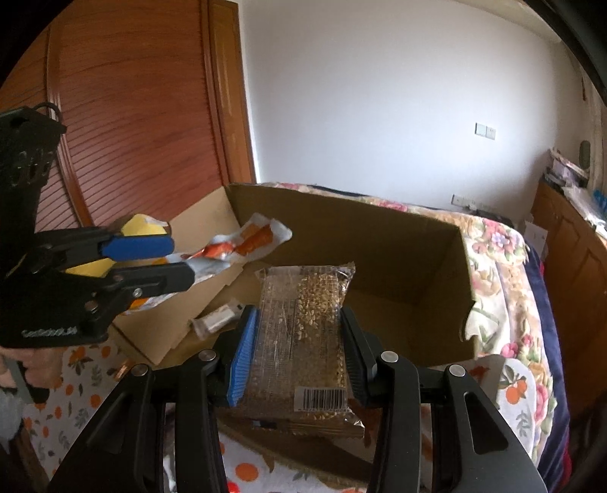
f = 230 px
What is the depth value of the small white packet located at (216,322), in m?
It's about 0.26 m away.
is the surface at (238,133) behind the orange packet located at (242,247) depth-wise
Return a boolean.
true
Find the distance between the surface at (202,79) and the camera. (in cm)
It's roughly 75 cm from the lens.
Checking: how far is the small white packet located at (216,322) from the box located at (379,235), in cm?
I'd say 21 cm.
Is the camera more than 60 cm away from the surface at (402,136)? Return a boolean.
true
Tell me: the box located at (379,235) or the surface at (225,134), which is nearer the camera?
The closer one is the box located at (379,235).
